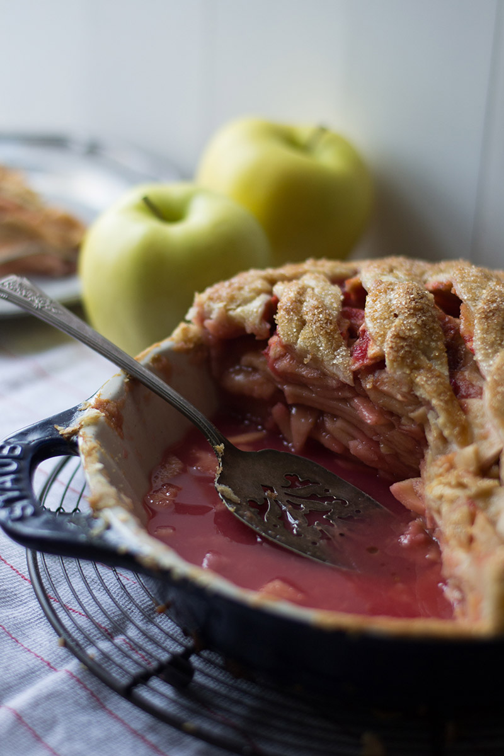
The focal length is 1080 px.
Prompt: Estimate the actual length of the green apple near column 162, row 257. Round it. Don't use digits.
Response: eight centimetres

